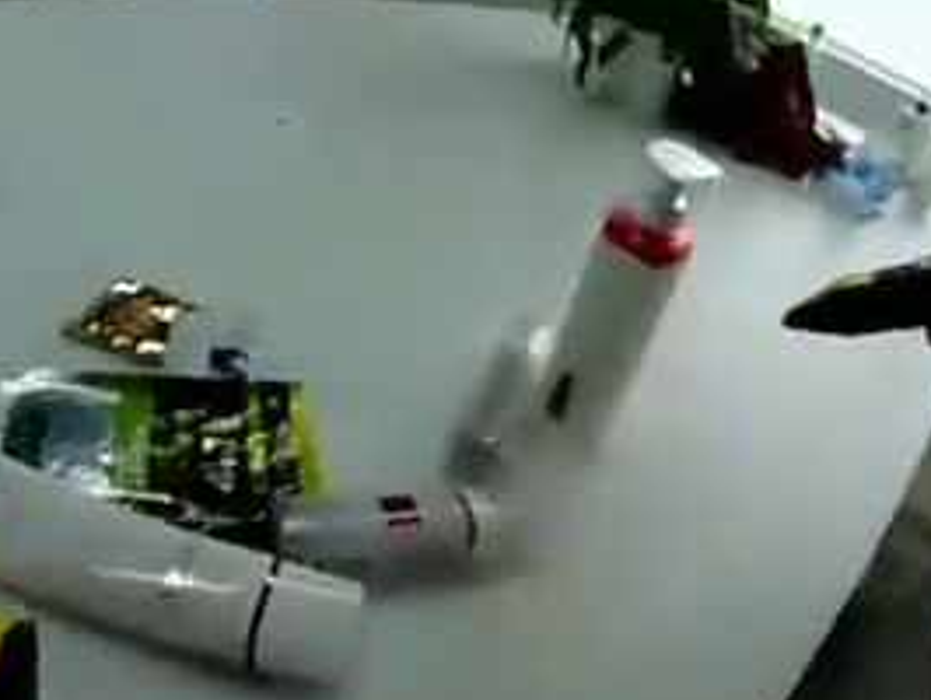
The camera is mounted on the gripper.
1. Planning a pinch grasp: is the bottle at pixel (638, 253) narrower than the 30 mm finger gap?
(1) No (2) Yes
1
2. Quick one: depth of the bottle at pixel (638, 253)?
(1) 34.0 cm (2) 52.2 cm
1
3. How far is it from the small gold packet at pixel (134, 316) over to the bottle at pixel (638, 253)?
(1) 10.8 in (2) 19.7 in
1
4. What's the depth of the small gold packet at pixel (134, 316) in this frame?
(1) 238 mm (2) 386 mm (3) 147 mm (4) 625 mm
2
